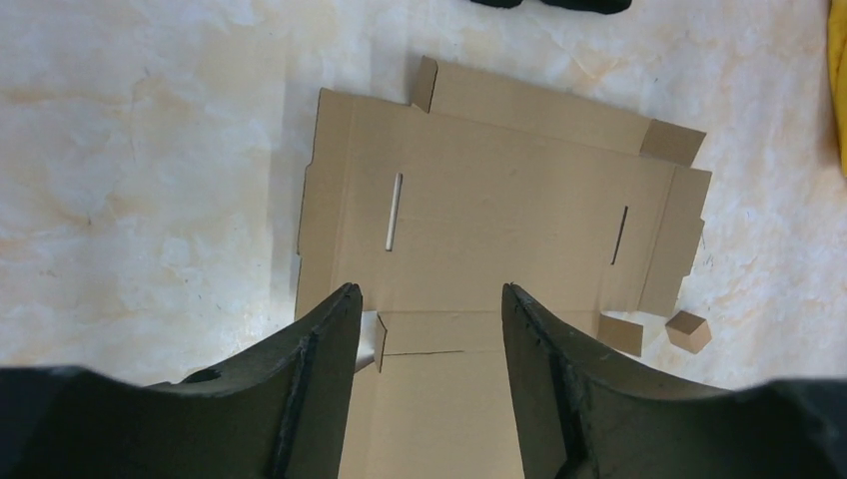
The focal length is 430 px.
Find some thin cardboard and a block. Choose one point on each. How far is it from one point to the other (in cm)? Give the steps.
Thin cardboard: at (483, 187), depth ≈ 29.4 cm
Block: at (689, 333), depth ≈ 38.3 cm
Gap in the image plane ≈ 22.9 cm
Depth gap = 38.3 - 29.4 = 8.9 cm
Straight-line distance = sqrt(gap in the image plane^2 + depth gap^2) = sqrt(22.9^2 + 8.9^2) = 24.6 cm
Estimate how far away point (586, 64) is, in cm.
30.9
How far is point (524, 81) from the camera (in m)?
0.292
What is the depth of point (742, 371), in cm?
47.5
